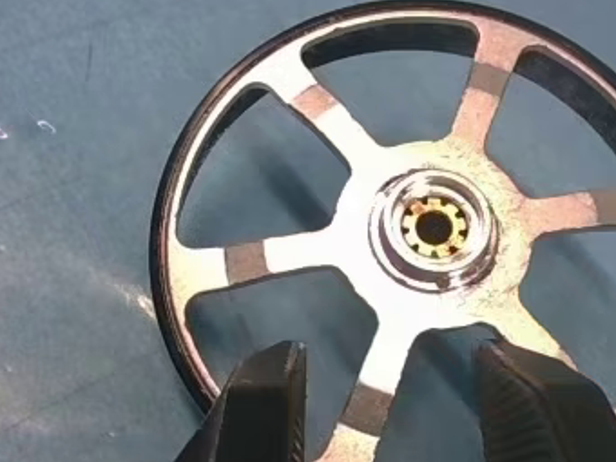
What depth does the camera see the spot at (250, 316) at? About 124 millimetres.
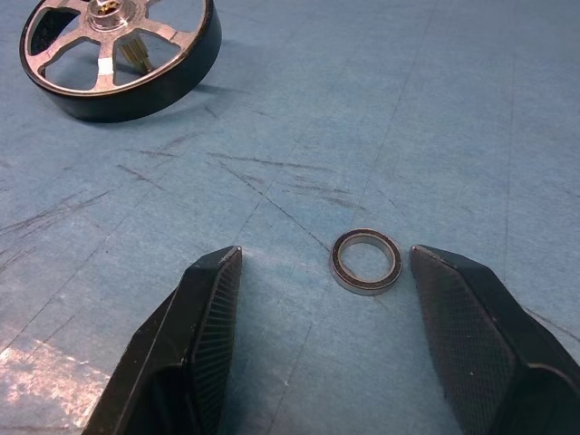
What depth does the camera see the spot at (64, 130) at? About 146 millimetres.
